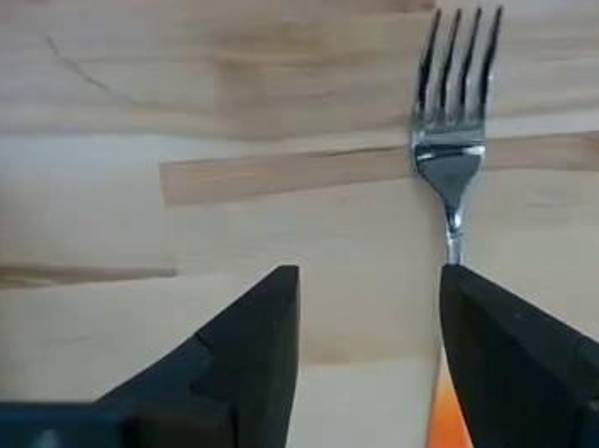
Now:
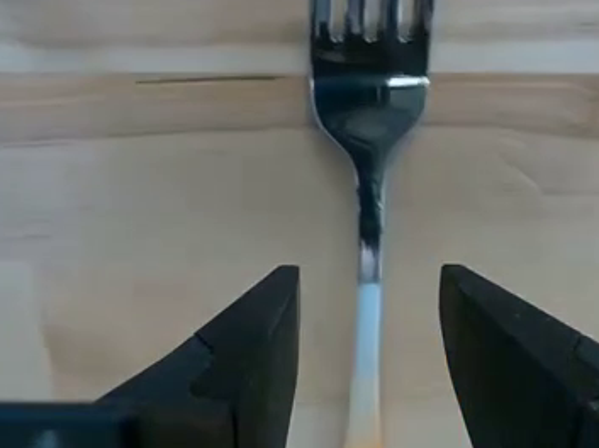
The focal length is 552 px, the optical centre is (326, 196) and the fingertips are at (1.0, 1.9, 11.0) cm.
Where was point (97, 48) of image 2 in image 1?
[281, 139]
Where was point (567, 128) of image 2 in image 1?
[572, 165]
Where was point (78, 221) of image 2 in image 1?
[265, 244]
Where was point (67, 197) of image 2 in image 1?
[259, 230]
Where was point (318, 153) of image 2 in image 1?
[417, 192]
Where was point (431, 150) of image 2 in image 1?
[489, 185]
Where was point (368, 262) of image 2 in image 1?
[453, 256]
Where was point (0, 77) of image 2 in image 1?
[222, 160]
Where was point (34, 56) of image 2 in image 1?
[243, 147]
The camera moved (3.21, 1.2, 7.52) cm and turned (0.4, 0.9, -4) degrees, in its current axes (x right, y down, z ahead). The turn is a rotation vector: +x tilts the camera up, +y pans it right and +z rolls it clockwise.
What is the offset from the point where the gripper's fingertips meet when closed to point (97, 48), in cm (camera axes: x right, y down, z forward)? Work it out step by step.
Same point in image 1: (281, 139)
Lens distortion: small
Corrected for the turn = (281, 139) rotated by (-0.4, -0.9, 4) degrees = (276, 140)
Disparity in x = 276 - 97 = 179 px
Pixels from centre = 276 - 326 = -50 px
Depth = (focal length × move right - pixels from centre × move ahead) / disparity = (552 × 3.21 - (-50) × 7.52) / 179 = (1771.92 - (-376)) / 179 = 2147.92 / 179 = 12.0 cm
Right of the camera = (x - centre x) × depth / focal length = (97 - 326) × 12.0 / 552 = -5.0 cm
Down from the camera = (y - centre y) × depth / focal length = (48 - 196) × 12.0 / 552 = -3.2 cm
Offset = (right, down, depth) - fingertips = (-5.0, -3.2, 12.0) - (1.0, 1.9, 11.0) = (-6.0, -5.1, 1.0) cm
Between the fingers? no
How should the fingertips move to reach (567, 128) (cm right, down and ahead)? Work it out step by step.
Same point in image 1: (572, 165)
Lens distortion: small
Corrected for the turn = (572, 165) rotated by (-0.4, -0.9, 4) degrees = (563, 186)
Disparity in y = 186 - 128 = 58 px
Pixels from centre = 186 - 196 = -10 px
Depth = (focal length × move down - pixels from centre × move ahead) / disparity = (552 × 1.2 - (-10) × 7.52) / 58 = (662.4 - (-75.2)) / 58 = 737.6 / 58 = 12.7 cm
Right of the camera = (x - centre x) × depth / focal length = (567 - 326) × 12.7 / 552 = 5.5 cm
Down from the camera = (y - centre y) × depth / focal length = (128 - 196) × 12.7 / 552 = -1.6 cm
Offset = (right, down, depth) - fingertips = (5.5, -1.6, 12.7) - (1.0, 1.9, 11.0) = (4.5, -3.5, 1.7) cm
Between the fingers? no
